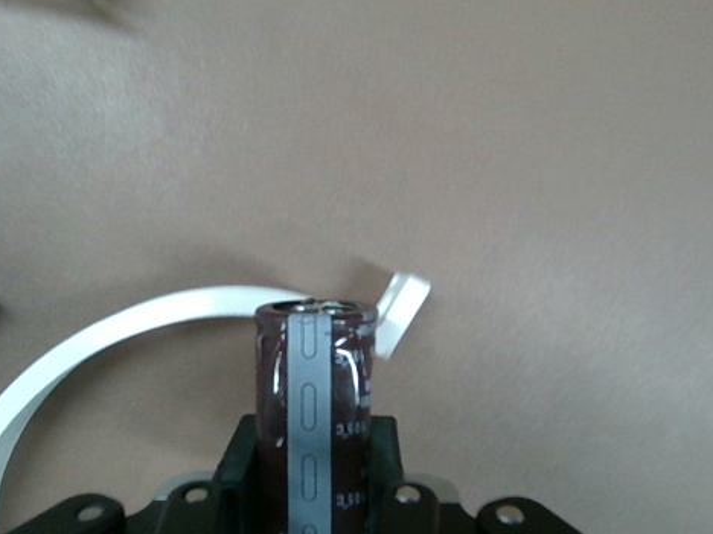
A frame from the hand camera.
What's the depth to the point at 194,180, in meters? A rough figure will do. 0.19
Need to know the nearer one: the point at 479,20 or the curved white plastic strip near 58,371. curved white plastic strip near 58,371
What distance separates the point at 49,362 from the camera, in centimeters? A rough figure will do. 16
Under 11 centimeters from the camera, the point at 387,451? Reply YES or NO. NO
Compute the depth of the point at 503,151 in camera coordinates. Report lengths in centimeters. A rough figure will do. 20
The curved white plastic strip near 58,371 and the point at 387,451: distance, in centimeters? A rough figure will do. 9
